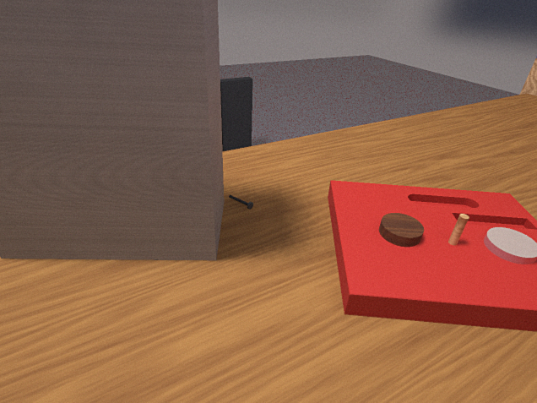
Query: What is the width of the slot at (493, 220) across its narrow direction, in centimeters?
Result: 1.5 centimetres.
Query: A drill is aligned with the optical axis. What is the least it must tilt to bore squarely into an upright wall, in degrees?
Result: 33 degrees.
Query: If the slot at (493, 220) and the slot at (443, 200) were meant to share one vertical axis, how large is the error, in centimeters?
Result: 4.2 centimetres.
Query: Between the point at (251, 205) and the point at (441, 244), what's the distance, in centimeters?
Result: 16.2 centimetres.
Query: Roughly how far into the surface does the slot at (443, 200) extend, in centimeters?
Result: 0.8 centimetres.
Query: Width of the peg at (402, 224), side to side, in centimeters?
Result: 3.1 centimetres.
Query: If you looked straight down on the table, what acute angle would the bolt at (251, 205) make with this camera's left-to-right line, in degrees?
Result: 36 degrees.
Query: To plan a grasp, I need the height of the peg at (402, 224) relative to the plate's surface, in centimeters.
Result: 0.9 centimetres.
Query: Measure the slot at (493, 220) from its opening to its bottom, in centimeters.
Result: 0.7 centimetres.
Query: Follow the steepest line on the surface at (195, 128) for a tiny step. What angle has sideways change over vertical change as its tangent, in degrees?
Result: 0 degrees.
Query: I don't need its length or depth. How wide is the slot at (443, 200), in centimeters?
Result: 1.7 centimetres.
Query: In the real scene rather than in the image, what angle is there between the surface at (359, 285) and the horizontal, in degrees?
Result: 0 degrees.
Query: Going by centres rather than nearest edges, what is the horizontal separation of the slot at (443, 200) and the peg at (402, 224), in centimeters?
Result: 7.6 centimetres.
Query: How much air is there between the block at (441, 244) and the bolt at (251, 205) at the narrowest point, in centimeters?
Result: 7.3 centimetres.
